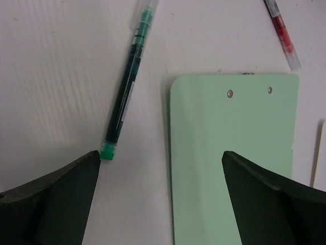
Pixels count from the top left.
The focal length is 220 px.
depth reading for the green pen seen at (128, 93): 6 inches
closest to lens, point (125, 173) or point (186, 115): Point (125, 173)
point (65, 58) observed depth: 5 inches
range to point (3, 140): 5 inches
